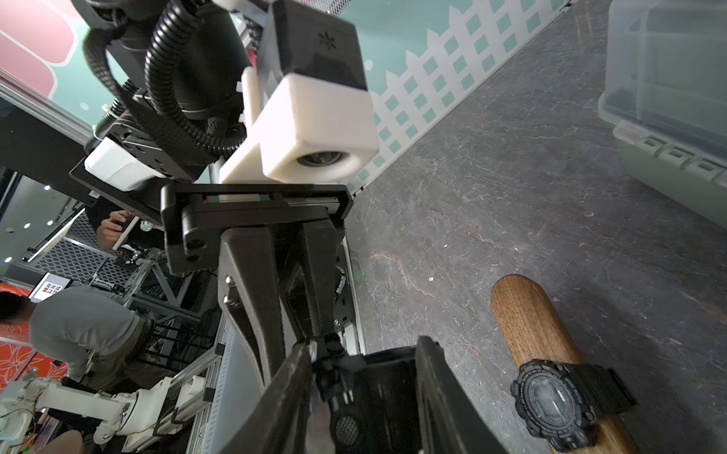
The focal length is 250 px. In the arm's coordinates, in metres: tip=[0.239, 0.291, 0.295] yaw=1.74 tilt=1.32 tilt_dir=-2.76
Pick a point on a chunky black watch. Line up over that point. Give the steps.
Chunky black watch: pixel (564, 394)
Spot straight below the gripper: (359, 364)
Error right in the image ≈ 0.048 m
Error up in the image ≈ 0.018 m, ignoring height (the point only appears below the landing spot because of the viewpoint)
Image right, in the arm's axes = (cos(yaw), sin(yaw)) = (cos(1.74), sin(1.74)) = (-0.168, 0.986)
Image up, in the arm's axes = (-sin(yaw), cos(yaw)) = (-0.986, -0.168)
Move = error right × image right + error up × image up = 0.048 × (-0.168, 0.986) + 0.018 × (-0.986, -0.168) = (-0.026, 0.044) m
Target = tip + move = (0.239, 0.291) + (-0.026, 0.044) = (0.213, 0.335) m
Length of the move = √((-0.026)² + 0.044²) = 0.051 m
Lined up before moving (within 0.02 m)? 0.051 ≥ 0.02, so no
